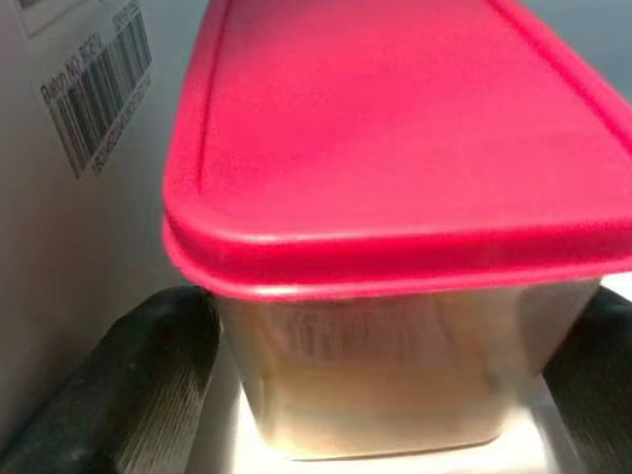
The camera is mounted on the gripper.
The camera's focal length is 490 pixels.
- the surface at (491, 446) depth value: 9.7 cm
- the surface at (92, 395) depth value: 6.2 cm
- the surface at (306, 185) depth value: 5.9 cm
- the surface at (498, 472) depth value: 9.5 cm
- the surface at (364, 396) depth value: 7.8 cm
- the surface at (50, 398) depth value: 6.6 cm
